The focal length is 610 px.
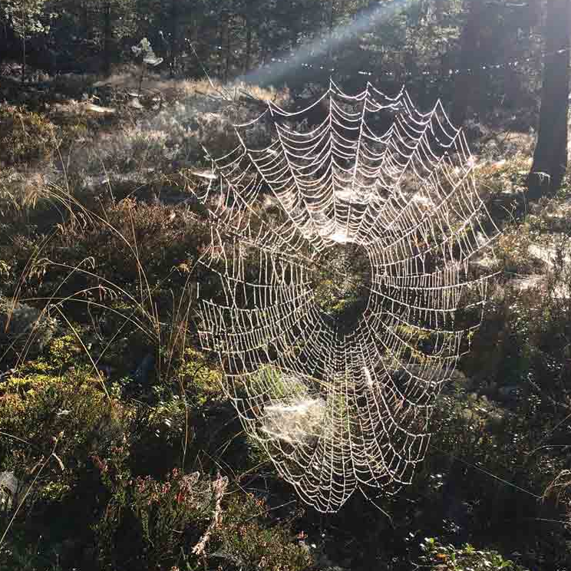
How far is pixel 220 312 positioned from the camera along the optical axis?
16.8 feet

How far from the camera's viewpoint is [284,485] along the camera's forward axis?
13.4ft

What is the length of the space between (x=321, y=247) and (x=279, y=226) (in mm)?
816

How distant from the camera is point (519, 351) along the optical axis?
5633 mm

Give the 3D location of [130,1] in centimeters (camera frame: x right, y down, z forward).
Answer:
(-677, -1238, 2645)

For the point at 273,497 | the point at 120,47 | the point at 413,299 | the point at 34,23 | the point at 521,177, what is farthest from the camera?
the point at 120,47

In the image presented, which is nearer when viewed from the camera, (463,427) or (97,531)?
(97,531)

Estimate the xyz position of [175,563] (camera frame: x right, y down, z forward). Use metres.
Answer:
(-0.60, 1.51, 3.29)

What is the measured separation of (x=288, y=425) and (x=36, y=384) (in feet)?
6.39

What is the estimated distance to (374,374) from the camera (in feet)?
16.5

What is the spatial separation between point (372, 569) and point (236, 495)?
0.94 metres

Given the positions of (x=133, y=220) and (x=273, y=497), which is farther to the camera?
(x=133, y=220)

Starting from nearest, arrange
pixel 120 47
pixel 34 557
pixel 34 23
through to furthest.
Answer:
pixel 34 557 < pixel 34 23 < pixel 120 47

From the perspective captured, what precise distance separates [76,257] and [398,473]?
4.05 m

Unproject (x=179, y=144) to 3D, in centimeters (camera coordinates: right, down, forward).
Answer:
(-188, -251, 1081)

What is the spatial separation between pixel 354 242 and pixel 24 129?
7.44 m

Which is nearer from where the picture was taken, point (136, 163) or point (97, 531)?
point (97, 531)

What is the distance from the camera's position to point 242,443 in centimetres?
427

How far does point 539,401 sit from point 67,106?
12.3 m

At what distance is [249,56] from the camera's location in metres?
37.8

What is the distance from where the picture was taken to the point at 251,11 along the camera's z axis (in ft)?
107

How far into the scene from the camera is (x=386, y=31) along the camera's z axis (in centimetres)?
2907

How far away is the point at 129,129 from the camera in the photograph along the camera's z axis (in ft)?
38.6
